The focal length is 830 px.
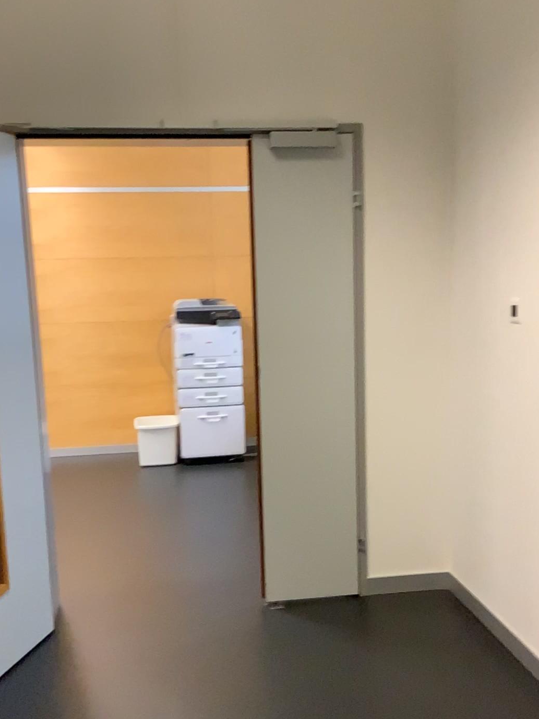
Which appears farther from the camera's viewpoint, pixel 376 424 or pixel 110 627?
pixel 376 424

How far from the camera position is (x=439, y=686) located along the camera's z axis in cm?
282

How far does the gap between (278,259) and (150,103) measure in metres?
0.79

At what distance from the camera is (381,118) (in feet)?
11.4

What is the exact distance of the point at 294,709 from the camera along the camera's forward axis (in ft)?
8.88

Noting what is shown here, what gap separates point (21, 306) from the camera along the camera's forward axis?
3.15 m

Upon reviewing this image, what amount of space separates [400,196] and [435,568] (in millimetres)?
1660

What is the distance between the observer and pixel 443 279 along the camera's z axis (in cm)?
361

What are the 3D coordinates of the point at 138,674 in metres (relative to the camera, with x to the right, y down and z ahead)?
(-0.48, 1.14, 2.99)

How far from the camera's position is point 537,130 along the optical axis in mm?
2777

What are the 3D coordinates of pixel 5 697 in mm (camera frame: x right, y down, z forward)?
(-912, 1168, 2839)

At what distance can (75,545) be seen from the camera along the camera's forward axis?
14.4ft

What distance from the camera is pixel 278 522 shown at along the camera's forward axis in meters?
3.57

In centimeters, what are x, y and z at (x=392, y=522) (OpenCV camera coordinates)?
(55, 73, 370)

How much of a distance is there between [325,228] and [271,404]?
2.53 feet

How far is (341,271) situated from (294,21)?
101cm

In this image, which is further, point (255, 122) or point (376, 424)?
point (376, 424)

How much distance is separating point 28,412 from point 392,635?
5.47ft

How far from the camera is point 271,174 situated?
3411mm

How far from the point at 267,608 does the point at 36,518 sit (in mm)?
1065
